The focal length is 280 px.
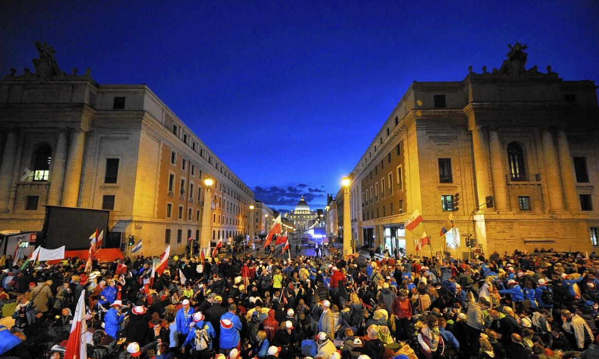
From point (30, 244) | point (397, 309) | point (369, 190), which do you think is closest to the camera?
point (397, 309)

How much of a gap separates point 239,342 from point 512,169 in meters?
32.5

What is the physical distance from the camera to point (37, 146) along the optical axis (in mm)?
30235

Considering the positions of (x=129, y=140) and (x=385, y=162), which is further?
(x=385, y=162)

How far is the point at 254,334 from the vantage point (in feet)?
25.0

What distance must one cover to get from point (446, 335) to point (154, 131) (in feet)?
112

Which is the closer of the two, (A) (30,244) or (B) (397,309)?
(B) (397,309)

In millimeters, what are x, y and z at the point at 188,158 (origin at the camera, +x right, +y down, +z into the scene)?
(-16842, -3179, 42905)

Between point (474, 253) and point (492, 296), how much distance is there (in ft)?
60.9

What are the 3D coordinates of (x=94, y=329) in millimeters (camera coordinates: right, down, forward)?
(-5591, 4089, 7727)

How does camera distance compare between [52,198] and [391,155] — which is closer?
[52,198]

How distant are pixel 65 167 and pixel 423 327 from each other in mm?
35324

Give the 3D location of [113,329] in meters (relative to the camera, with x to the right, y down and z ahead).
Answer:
(-4.96, 4.02, 7.56)

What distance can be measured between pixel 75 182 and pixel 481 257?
36501mm

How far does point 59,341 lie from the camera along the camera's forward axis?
7216mm

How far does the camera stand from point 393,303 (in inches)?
362

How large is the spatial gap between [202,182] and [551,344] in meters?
48.2

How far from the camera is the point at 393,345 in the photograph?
6.64 metres

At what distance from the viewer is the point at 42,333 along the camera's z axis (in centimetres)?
761

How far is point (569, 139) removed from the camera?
31.0 meters

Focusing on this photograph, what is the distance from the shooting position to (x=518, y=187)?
2817 centimetres

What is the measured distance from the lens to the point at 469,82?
96.6 ft

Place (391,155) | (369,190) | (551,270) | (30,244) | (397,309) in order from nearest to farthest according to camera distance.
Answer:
(397,309) → (551,270) → (30,244) → (391,155) → (369,190)
